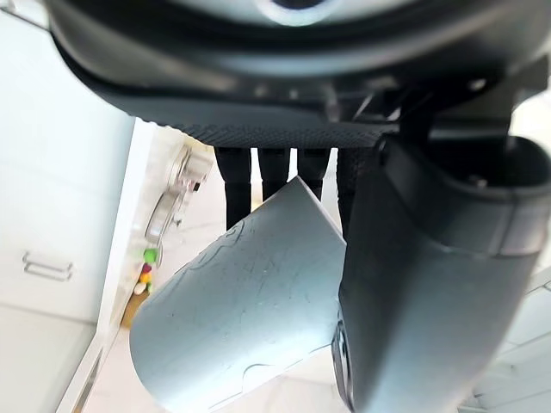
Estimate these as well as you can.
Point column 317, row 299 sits three inches from the camera.
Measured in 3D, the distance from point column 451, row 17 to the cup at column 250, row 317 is four inches.
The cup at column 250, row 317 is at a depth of three inches.
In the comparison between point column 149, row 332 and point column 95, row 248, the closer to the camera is point column 149, row 332.
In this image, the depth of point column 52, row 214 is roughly twenty-nine inches.
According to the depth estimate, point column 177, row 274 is four inches from the camera.
